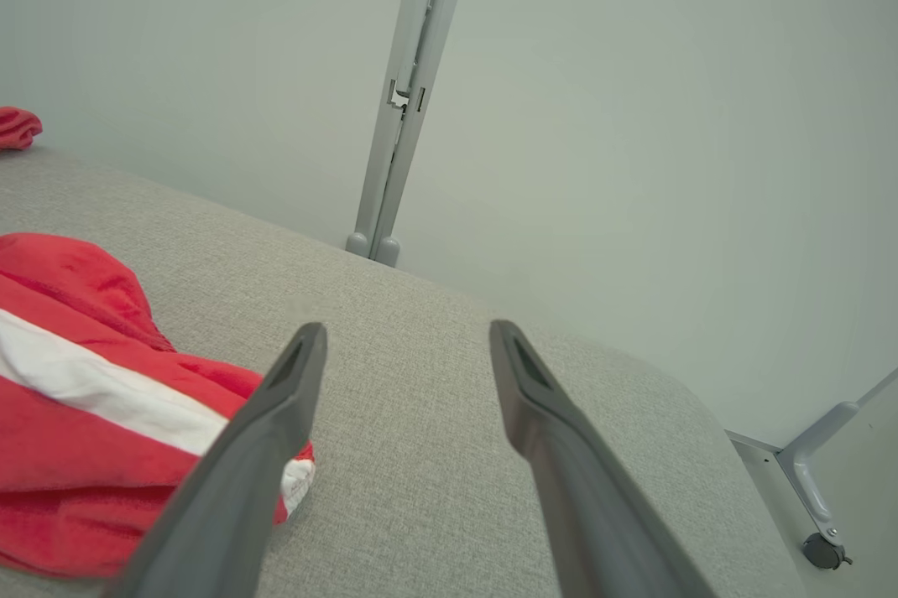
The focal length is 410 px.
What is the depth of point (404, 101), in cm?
62.1
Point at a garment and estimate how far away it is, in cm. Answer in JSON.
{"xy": [40, 418], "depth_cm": 15.5}
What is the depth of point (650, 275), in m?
0.68
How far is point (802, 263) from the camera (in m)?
0.61
